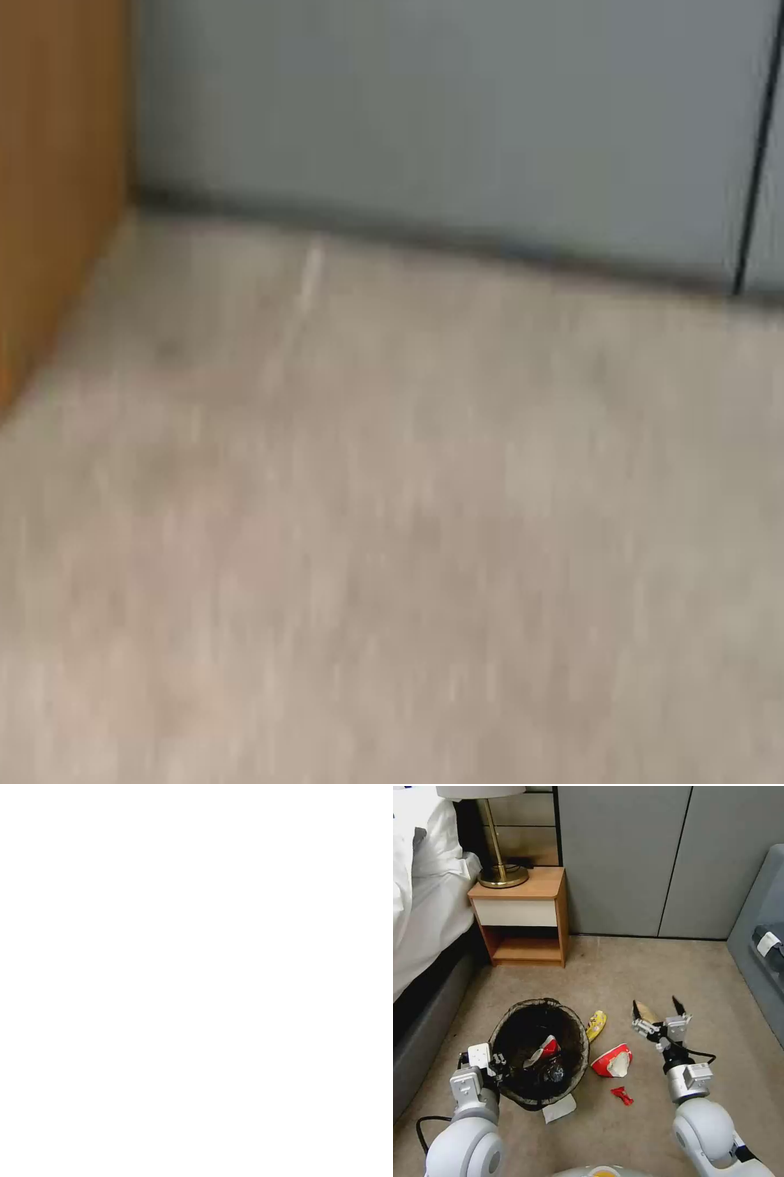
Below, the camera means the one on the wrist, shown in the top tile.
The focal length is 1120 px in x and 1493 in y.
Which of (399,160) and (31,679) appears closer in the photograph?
(31,679)

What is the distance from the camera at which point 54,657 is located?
61.6cm

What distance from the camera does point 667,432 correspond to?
83.8 cm

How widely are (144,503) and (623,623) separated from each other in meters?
0.302

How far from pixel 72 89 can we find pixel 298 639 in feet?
1.358

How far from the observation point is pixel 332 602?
66.9 centimetres

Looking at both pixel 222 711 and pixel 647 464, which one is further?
pixel 647 464

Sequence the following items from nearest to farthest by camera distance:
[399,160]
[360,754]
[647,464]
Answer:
1. [360,754]
2. [647,464]
3. [399,160]

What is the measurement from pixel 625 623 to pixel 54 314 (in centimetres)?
46.7

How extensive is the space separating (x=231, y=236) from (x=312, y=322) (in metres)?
0.141

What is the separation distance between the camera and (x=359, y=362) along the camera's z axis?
86.8 centimetres

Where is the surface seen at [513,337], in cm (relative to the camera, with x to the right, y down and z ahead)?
(9.6, -3.4, 91.9)

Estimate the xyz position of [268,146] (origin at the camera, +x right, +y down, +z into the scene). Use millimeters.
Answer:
(-114, -169, 1018)

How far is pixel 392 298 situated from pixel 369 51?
6.57 inches

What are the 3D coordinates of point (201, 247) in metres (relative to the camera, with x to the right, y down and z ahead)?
(-0.170, -0.096, 0.985)

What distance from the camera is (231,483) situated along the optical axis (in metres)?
0.747

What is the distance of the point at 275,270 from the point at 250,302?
52 millimetres

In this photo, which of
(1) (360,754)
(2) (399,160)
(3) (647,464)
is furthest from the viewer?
(2) (399,160)

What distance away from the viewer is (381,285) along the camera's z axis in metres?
0.964

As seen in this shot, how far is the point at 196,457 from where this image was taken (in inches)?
30.11

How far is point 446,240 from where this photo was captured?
103.1cm

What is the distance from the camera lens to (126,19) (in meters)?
0.975

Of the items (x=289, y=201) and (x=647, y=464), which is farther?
(x=289, y=201)
